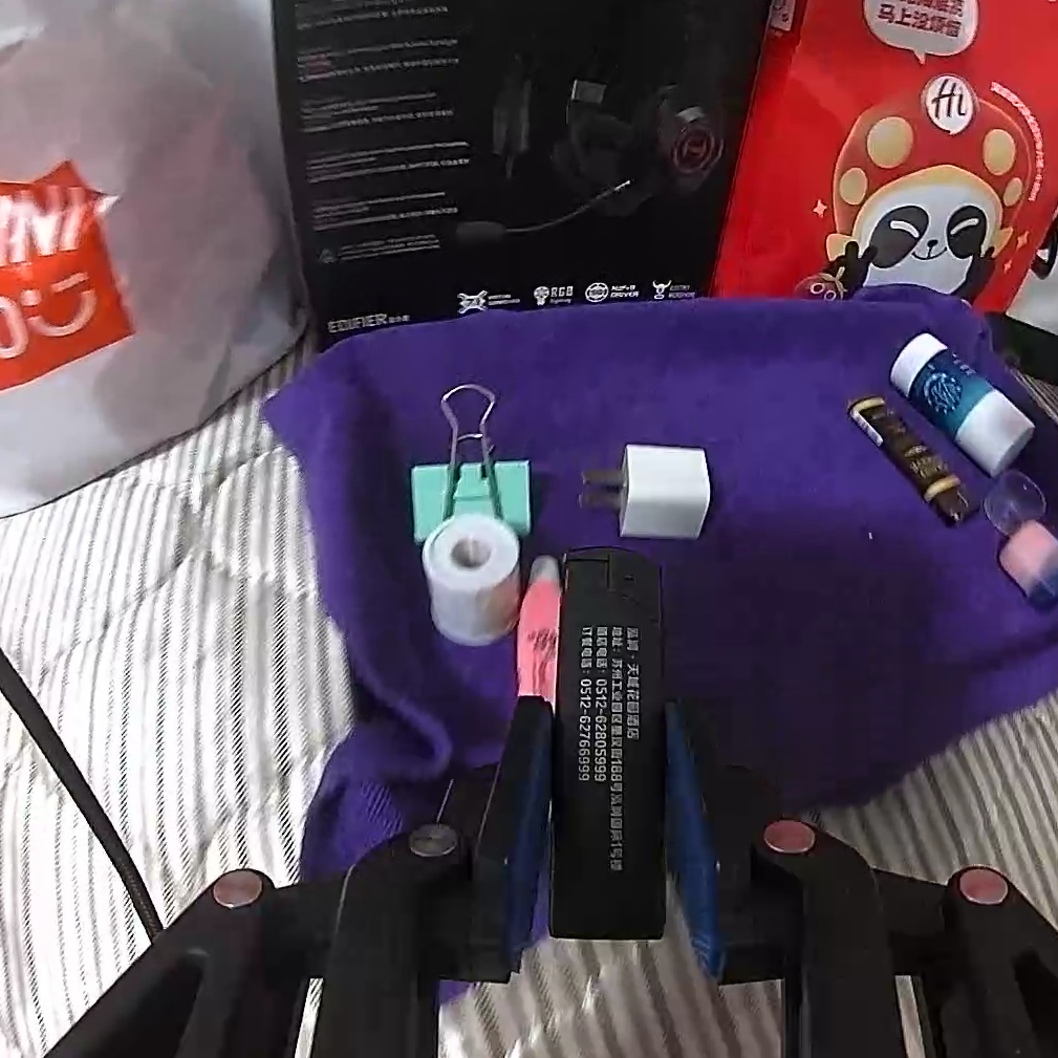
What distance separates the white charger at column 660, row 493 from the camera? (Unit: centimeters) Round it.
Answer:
22
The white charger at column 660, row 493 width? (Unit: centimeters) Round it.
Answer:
3
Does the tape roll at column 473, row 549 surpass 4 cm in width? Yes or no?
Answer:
No.
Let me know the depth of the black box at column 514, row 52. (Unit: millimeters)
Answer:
199
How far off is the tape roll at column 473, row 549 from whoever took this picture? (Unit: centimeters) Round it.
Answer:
19
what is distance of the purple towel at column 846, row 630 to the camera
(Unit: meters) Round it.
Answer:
0.22
